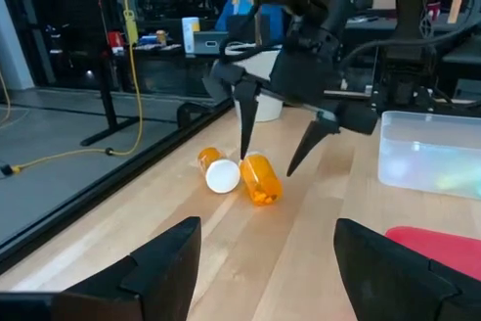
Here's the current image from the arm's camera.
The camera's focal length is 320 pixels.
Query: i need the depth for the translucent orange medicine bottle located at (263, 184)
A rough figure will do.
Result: 39cm.
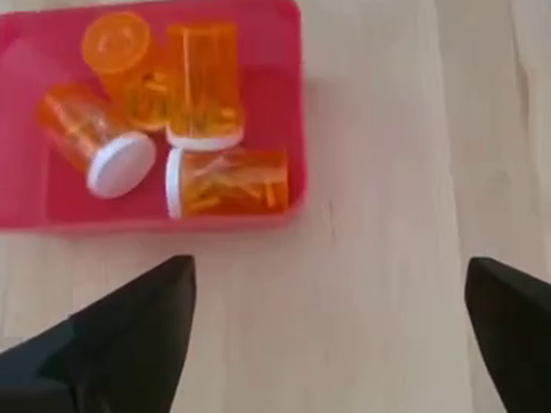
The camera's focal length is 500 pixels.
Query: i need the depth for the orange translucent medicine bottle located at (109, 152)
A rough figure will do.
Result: 28cm.
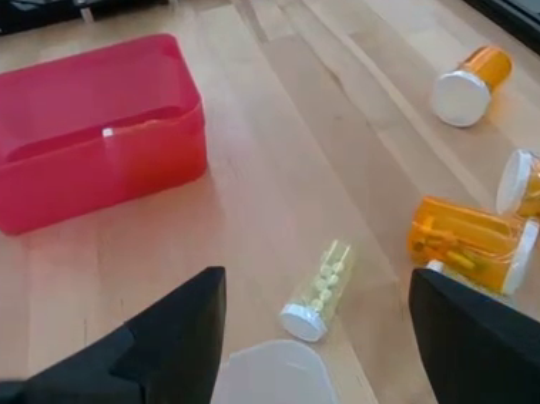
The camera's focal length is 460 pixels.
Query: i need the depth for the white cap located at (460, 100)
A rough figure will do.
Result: 37cm.
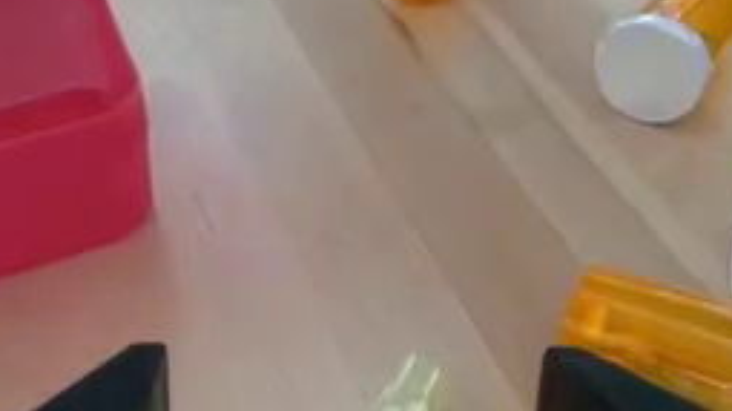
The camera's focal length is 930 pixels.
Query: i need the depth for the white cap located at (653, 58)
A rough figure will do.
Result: 37cm.
